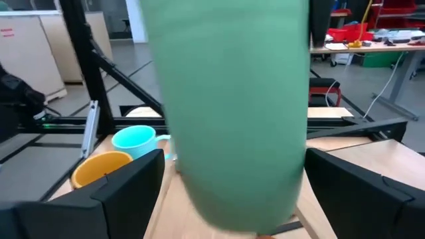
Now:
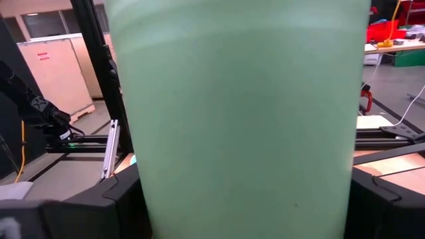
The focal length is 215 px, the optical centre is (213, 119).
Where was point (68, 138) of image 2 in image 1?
[42, 118]
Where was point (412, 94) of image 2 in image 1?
[376, 93]
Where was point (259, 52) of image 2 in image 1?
[232, 23]
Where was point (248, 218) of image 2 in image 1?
[222, 132]
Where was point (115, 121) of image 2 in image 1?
[95, 101]
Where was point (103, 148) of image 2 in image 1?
[81, 129]
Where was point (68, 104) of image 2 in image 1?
[36, 87]
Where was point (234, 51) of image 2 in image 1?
[218, 21]
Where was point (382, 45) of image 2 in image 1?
[352, 45]
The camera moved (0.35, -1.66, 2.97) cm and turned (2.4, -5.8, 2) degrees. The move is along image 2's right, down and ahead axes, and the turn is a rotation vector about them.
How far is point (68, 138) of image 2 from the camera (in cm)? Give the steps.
Match in image 1: (42, 118)
Lens distortion: small
Without the rotation = (42, 118) rotated by (-2.4, 5.8, -2) degrees = (75, 132)
Disparity in x = 75 - 68 = 7 px, too small to triangulate
Depth by eye: about 66.8 cm
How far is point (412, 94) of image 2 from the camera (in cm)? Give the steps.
Match in image 1: (376, 93)
Lens distortion: small
Without the rotation = (376, 93) rotated by (-2.4, 5.8, -2) degrees = (411, 94)
Disparity in x = 411 - 412 = -1 px, too small to triangulate
Depth by eye: about 262.7 cm
